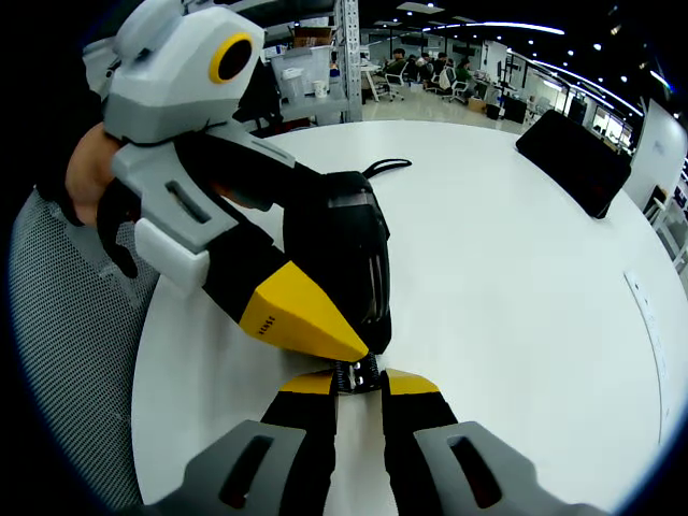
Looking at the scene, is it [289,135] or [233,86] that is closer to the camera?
[233,86]

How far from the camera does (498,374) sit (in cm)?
11.2

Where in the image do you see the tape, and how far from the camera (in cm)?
(350, 253), 8.3 cm

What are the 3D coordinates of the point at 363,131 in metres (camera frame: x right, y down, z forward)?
(0.021, -0.239, 0.362)

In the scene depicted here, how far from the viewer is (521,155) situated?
1.044ft

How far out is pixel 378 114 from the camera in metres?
2.708

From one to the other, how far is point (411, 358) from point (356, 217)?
0.092 metres

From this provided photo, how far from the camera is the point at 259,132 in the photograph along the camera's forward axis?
2.594ft

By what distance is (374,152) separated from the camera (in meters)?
0.300

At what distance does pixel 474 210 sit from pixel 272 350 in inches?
8.84

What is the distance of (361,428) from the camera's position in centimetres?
10.3

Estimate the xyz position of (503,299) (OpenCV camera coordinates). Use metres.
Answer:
(0.115, 0.027, 0.145)

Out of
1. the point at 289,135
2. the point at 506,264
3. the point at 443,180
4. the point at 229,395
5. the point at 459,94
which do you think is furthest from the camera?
the point at 459,94

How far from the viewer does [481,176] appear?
25.2cm

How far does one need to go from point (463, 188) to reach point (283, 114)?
832 mm

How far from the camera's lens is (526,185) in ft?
0.804

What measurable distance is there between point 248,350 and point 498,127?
4.067 m

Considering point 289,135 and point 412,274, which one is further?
point 289,135
